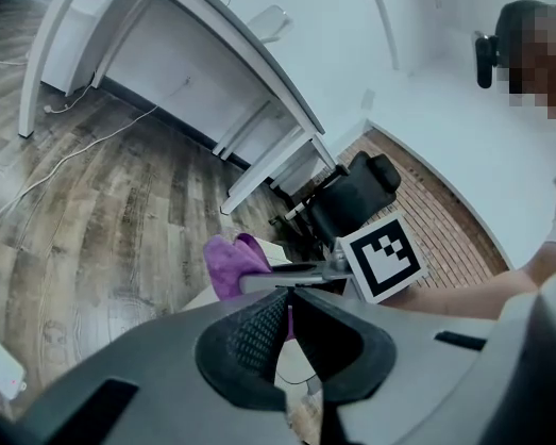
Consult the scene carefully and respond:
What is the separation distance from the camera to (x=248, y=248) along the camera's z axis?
214 millimetres

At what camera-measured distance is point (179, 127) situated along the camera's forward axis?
3.421ft

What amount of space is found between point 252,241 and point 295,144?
0.663 metres

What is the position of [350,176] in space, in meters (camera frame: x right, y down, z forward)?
(0.574, -0.365, 1.168)

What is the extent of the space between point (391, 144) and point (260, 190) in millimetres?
1487

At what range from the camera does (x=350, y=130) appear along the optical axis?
1.516 meters

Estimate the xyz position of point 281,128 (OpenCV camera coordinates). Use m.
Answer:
(0.022, -0.877, 1.351)

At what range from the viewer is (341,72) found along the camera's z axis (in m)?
1.037

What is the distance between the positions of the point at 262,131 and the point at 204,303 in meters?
1.423

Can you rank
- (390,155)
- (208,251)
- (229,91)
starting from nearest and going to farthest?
1. (208,251)
2. (229,91)
3. (390,155)

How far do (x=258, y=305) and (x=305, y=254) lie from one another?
1.146 meters

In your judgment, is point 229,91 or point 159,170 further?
point 229,91

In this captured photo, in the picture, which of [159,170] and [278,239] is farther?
[278,239]

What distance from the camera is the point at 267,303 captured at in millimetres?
85

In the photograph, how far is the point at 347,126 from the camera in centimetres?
148.4

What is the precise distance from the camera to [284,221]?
1.338 meters

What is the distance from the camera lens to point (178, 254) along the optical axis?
58.5cm

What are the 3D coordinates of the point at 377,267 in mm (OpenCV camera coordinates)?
(83, 39, 120)

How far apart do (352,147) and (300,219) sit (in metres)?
1.046

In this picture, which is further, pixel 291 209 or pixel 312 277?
pixel 291 209

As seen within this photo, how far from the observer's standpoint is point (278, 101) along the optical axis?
0.973 m

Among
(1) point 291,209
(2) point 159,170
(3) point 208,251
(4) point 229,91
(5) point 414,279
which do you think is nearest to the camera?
(5) point 414,279

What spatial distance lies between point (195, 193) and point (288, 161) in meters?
1.183
